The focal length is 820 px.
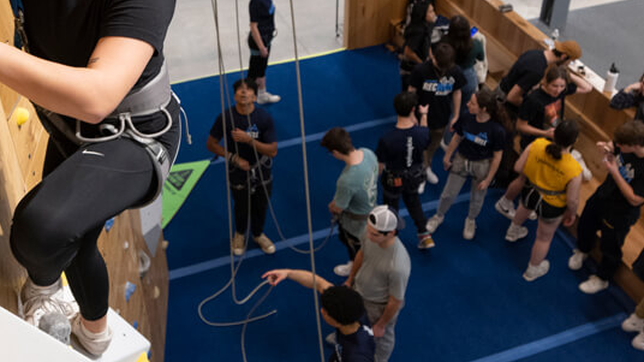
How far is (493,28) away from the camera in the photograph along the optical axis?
8.19 metres

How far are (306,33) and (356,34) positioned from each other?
727 millimetres

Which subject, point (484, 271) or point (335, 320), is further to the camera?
point (484, 271)

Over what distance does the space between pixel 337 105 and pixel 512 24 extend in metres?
1.78

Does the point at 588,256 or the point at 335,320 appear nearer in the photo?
the point at 335,320

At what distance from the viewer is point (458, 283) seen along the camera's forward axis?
20.3 feet

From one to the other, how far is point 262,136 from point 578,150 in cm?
275

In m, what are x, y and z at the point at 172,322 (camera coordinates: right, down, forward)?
(-1.06, 0.99, 5.70)

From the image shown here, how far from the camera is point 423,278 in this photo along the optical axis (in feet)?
20.4

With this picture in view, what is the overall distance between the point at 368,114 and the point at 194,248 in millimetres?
2613

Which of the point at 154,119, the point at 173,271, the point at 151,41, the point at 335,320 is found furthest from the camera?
the point at 173,271

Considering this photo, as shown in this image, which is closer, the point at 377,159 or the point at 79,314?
the point at 79,314

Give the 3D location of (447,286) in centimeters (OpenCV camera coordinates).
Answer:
(87, 75, 617)

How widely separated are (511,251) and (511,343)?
0.93m

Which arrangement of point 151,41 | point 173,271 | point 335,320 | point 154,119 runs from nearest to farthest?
point 151,41 < point 154,119 < point 335,320 < point 173,271

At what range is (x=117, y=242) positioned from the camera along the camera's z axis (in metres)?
3.61

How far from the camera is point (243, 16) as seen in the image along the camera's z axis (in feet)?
31.6

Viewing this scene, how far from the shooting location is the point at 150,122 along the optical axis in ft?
6.63

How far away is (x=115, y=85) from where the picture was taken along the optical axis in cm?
144

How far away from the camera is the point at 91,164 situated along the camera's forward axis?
1.87 meters

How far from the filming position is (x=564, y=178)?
19.0 feet

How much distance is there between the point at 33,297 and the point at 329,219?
4.71 metres

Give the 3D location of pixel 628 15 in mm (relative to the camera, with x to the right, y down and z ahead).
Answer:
(3552, -1973, 10270)
